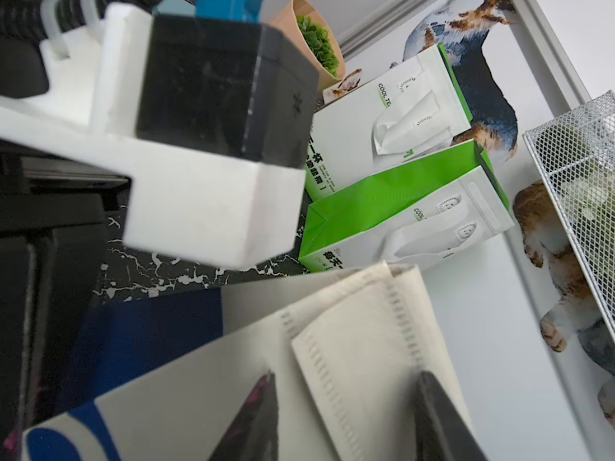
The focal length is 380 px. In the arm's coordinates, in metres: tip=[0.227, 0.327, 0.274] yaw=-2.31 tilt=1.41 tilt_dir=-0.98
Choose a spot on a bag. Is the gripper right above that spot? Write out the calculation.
Bag: at (426, 209)
Going straight down, the gripper lands at: (351, 392)
Gap right in the picture ≈ 0.238 m
Gap up in the picture ≈ 0.269 m
Picture right, in the arm's axes = (cos(yaw), sin(yaw)) = (cos(-2.31), sin(-2.31)) = (-0.674, -0.739)
Picture up, in the arm's axes = (-sin(yaw), cos(yaw)) = (0.739, -0.674)
Move = gap right × picture right + gap up × picture up = 0.238 × (-0.674, -0.739) + 0.269 × (0.739, -0.674) = (0.038, -0.357) m
Target = tip + move = (0.227, 0.327) + (0.038, -0.357) = (0.265, -0.030) m
Distance to move = √(0.038² + (-0.357)²) = 0.359 m
Lined up (within 0.02 m)? 0.359 ≥ 0.02, so no
